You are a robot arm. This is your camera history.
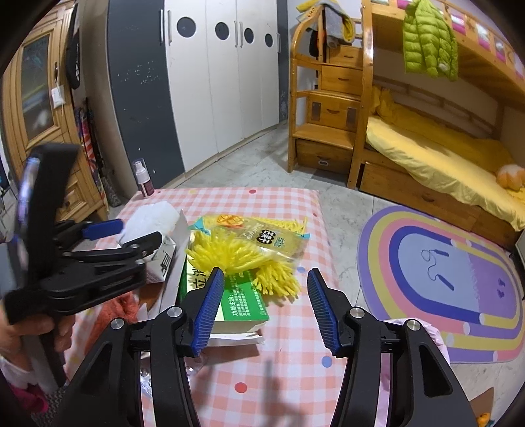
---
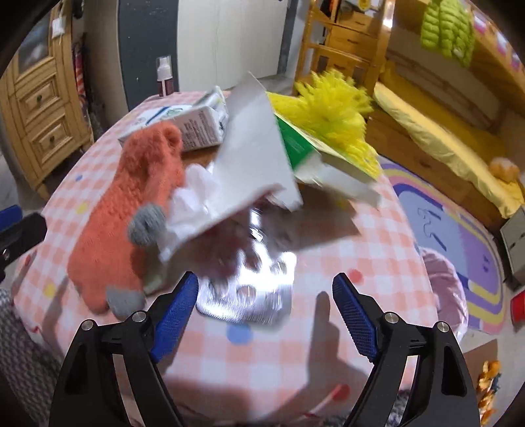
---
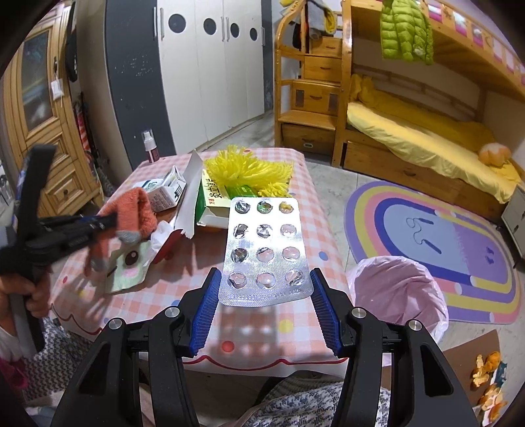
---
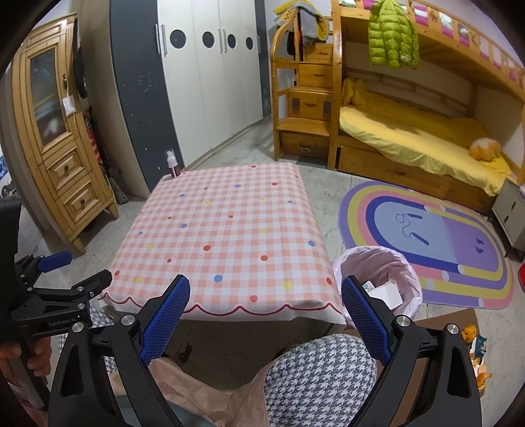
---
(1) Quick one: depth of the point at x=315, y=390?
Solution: about 15.7 cm
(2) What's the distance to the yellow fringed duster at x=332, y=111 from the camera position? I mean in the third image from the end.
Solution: about 13.0 cm
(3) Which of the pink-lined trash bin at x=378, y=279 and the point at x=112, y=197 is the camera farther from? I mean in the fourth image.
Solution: the point at x=112, y=197
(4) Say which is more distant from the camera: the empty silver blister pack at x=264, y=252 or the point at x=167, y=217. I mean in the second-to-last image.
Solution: the point at x=167, y=217
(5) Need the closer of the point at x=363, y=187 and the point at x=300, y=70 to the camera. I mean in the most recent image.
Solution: the point at x=363, y=187
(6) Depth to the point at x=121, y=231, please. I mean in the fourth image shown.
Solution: about 107.4 cm
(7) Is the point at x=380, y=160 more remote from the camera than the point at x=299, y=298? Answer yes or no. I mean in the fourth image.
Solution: yes
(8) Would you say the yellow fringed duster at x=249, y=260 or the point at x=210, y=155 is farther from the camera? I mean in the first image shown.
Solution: the point at x=210, y=155
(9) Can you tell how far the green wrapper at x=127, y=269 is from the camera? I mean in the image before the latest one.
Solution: about 22.0 cm
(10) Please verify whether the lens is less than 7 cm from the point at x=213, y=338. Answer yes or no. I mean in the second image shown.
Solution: no
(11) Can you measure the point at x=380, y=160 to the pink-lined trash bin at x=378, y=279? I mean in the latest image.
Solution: about 99.8 cm
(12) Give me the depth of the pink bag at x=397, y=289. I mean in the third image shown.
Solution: about 42.4 cm
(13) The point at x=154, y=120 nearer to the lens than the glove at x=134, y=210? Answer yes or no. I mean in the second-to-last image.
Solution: no
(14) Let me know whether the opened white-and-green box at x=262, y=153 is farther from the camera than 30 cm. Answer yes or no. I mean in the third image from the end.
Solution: no
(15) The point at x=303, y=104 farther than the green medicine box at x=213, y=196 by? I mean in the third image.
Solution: about 117.4 cm
